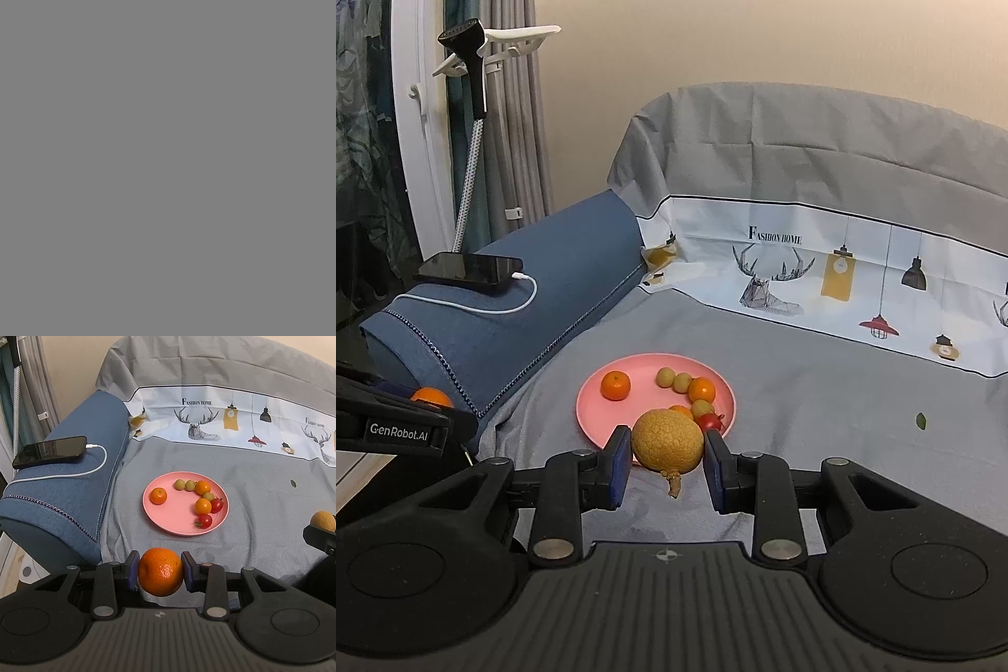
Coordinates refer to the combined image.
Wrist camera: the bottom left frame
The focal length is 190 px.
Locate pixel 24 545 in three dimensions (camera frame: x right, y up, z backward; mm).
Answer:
(-267, -77, -281)

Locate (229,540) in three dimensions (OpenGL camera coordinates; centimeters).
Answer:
(13.3, -7.8, -39.7)

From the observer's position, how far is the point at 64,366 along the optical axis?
2.350ft

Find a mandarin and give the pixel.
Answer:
(160, 575)

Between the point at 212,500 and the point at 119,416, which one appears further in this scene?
the point at 119,416

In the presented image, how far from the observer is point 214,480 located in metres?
0.53

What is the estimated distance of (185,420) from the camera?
738 millimetres

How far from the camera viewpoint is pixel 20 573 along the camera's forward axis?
2.346ft

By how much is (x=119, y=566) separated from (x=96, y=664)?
0.07 meters

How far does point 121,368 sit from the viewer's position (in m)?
0.59

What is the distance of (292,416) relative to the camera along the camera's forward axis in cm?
68.9

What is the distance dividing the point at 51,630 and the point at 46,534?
0.25 metres

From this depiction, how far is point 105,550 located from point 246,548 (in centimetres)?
29.0

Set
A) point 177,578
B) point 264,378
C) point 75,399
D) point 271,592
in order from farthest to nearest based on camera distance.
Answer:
point 75,399 > point 264,378 > point 177,578 > point 271,592

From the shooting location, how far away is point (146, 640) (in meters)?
0.05

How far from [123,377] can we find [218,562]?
2.327 ft

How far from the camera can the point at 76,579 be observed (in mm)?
81

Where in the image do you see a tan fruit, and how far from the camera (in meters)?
(323, 521), 0.131 meters

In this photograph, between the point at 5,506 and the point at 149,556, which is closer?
the point at 149,556
